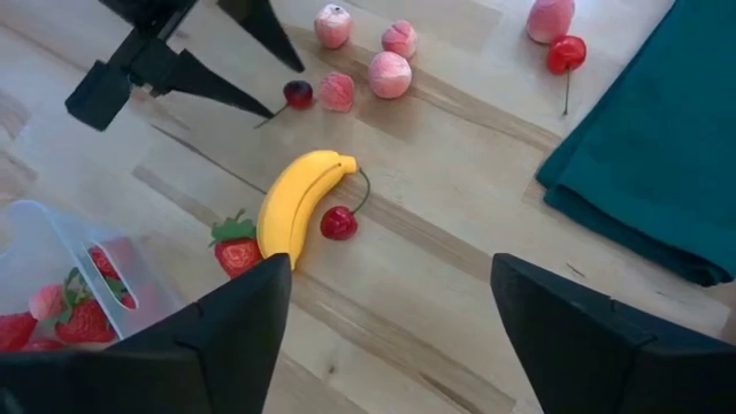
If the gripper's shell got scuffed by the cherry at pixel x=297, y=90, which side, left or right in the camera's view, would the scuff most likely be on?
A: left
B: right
A: left
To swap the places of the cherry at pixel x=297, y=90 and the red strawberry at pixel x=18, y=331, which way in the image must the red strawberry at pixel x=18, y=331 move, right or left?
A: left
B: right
B: right
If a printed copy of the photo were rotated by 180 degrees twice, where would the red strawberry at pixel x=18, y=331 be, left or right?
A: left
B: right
A: left
